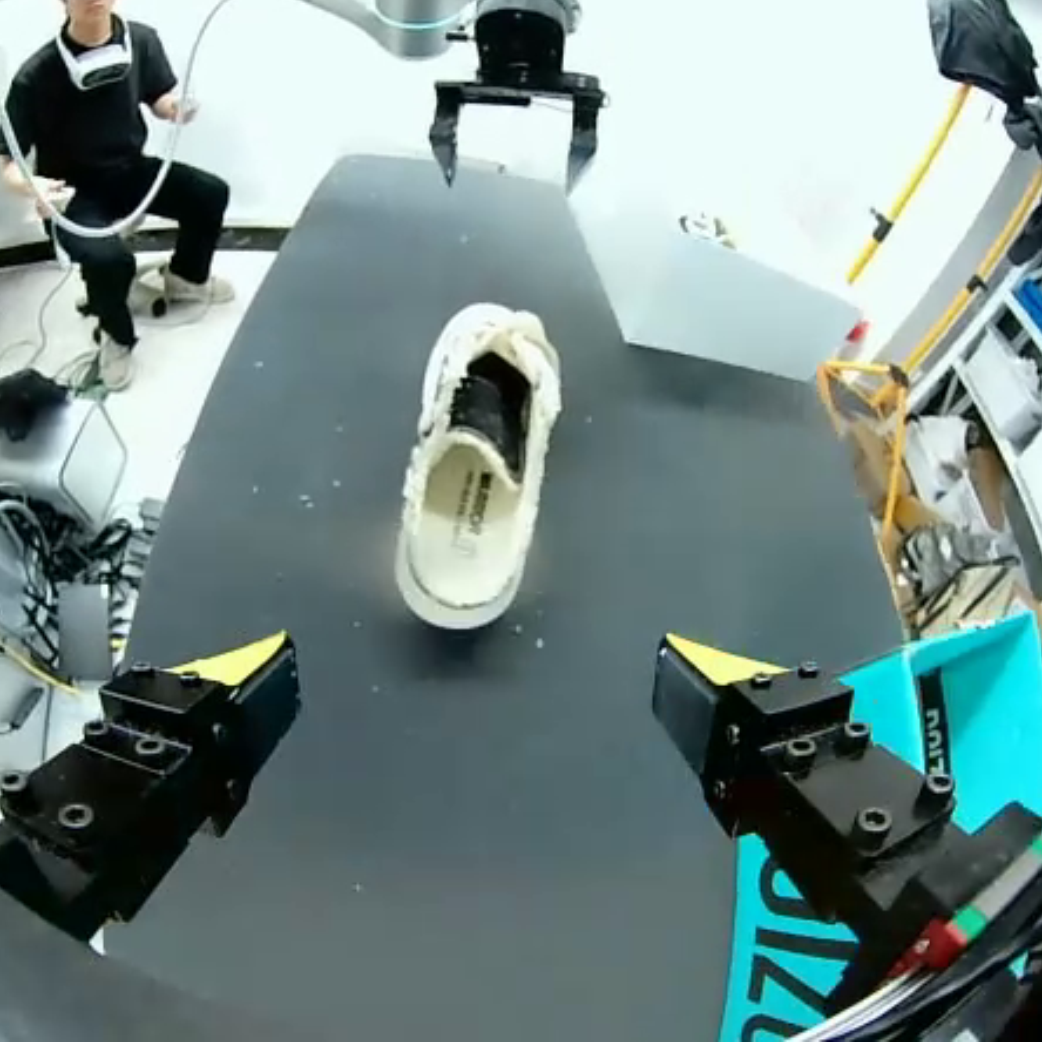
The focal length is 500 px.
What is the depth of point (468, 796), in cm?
23.9
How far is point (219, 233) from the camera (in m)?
1.245
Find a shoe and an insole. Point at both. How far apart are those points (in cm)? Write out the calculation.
Shoe: pixel (491, 390), depth ≈ 32.9 cm
Insole: pixel (465, 536), depth ≈ 29.5 cm
Gap across the image ≈ 9.4 cm
Depth gap = 32.9 - 29.5 = 3.4 cm
Total distance = sqrt(gap across the image^2 + depth gap^2) = sqrt(9.4^2 + 3.4^2) = 10.0 cm
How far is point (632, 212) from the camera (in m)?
0.468
